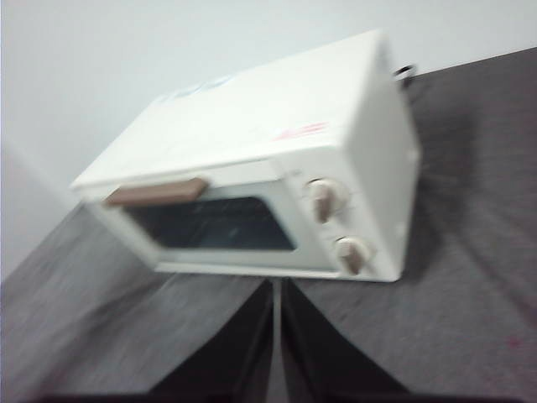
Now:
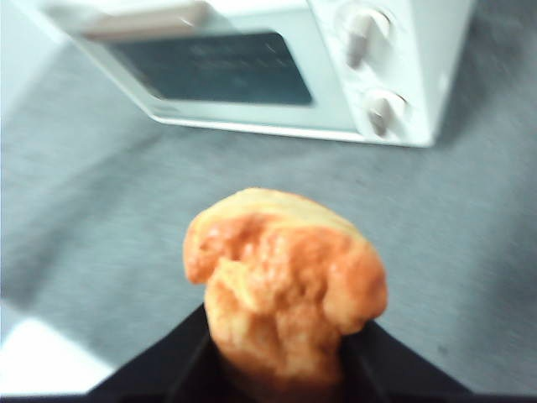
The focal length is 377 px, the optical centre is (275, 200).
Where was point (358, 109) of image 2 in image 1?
[331, 252]
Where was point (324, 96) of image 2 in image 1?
[302, 242]
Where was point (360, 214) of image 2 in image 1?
hidden
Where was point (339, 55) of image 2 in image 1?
[309, 213]
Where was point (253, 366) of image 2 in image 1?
moved
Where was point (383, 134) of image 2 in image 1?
[355, 272]
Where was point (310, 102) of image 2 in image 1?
[291, 247]
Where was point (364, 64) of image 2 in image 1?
[331, 219]
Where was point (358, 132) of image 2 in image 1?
[334, 270]
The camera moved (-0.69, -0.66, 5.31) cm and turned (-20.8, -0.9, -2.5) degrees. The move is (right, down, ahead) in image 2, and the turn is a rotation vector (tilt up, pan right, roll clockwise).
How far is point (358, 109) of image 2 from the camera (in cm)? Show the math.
Same point in image 1: (331, 252)
Lens distortion: small
Without the rotation = (331, 252) rotated by (20.8, 0.9, 2.5) degrees = (339, 116)
Shift in x = 339 - 358 = -19 px
Pixels from centre = 339 - 275 = 64 px
Depth = (focal length * move right - pixels from centre * move ahead) / shift = (377 * (-0.69) - 64 * 5.31) / (-19) = (-260.13 - 339.84) / (-19) = -599.97 / (-19) = 31.6 cm
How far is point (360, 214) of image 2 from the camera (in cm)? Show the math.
Same point in image 1: hidden, so can't triangulate
Depth: about 36.0 cm
